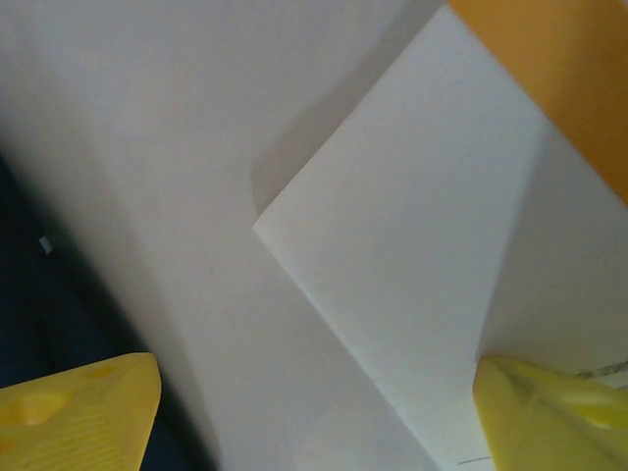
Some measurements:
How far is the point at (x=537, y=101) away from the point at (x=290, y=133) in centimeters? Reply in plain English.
The actual distance between the point at (x=537, y=101) and the point at (x=290, y=133) is close to 5.7 centimetres.
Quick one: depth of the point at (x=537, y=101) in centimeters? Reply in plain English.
The point at (x=537, y=101) appears at a camera distance of 7.0 centimetres.
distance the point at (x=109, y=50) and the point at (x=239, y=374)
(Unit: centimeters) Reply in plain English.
The direct distance between the point at (x=109, y=50) and the point at (x=239, y=374) works out to 13.1 centimetres.
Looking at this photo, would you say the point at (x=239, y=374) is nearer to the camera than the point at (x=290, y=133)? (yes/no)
no
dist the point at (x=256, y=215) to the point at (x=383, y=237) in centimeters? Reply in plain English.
The distance from the point at (x=256, y=215) to the point at (x=383, y=237) is 4.3 centimetres.
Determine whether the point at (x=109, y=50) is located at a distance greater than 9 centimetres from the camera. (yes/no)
yes
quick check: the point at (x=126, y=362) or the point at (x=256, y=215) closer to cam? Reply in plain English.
Out of the point at (x=126, y=362) and the point at (x=256, y=215), closest to the camera is the point at (x=126, y=362).
